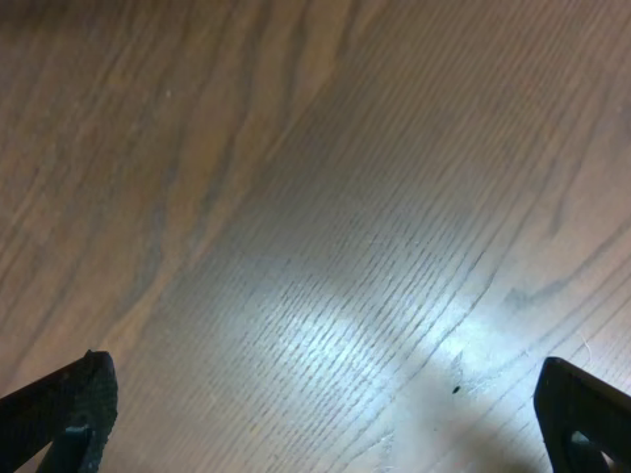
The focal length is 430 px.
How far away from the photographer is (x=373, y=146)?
0.795ft

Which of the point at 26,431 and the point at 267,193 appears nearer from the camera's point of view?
the point at 26,431

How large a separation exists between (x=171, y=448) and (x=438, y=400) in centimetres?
18.1

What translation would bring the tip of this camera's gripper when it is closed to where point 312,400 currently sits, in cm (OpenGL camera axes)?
(-0.4, -7.3, -18.5)

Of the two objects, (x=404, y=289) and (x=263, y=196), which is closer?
(x=263, y=196)

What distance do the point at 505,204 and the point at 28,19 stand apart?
0.901 feet

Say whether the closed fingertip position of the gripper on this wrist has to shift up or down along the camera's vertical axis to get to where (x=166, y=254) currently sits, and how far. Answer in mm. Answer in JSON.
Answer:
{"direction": "up", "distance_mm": 25}

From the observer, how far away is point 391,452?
0.991ft

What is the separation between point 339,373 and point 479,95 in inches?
7.55

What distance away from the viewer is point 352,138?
23.9 centimetres

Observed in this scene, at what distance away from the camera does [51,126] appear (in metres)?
0.21

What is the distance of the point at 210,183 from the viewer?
0.23 meters

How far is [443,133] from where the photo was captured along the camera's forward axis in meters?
0.25

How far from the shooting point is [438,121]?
0.24m

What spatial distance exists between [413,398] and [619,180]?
0.657 ft

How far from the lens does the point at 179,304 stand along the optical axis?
0.815ft

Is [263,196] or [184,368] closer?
[263,196]

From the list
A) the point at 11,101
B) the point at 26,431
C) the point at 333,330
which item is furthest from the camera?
the point at 333,330

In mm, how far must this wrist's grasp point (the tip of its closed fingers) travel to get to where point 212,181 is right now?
163

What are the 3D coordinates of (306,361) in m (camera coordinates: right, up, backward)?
(-0.005, -0.080, -0.272)

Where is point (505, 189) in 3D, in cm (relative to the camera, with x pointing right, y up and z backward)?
(11.8, 2.9, -26.2)

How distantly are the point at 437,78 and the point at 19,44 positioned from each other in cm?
21.2

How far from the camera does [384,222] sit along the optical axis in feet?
0.84

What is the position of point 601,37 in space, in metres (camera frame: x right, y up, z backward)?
(0.170, 0.118, -0.246)

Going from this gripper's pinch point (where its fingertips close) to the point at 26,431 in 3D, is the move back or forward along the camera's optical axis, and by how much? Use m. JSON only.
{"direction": "back", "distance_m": 0.025}

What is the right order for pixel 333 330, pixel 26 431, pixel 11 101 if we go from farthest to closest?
1. pixel 333 330
2. pixel 11 101
3. pixel 26 431

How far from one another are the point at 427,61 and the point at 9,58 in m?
0.21
